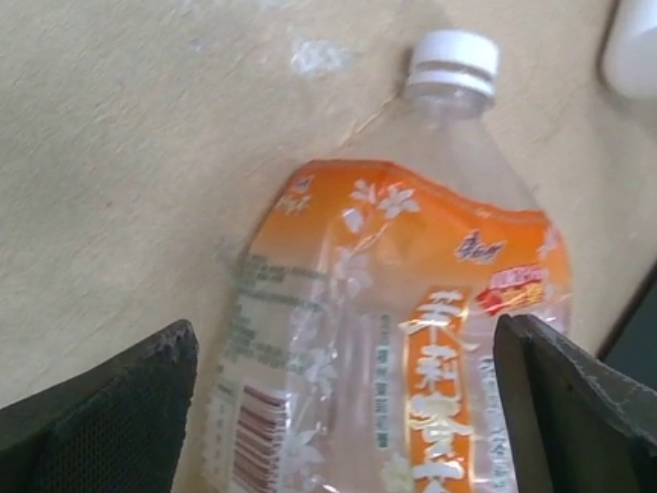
Q: Depth estimate for the bottle seen at [391, 352], please. Give it in inches.
A: Seen from the camera, the bottle seen at [391, 352] lies at a depth of 7.1 in.
Q: How much is the distance from the bottle seen at [391, 352] to point [140, 484] in inches?
A: From the bottle seen at [391, 352] to point [140, 484] it is 3.4 in.
Q: Range to point [161, 280] in inches?
A: From where the picture was taken, point [161, 280] is about 7.9 in away.
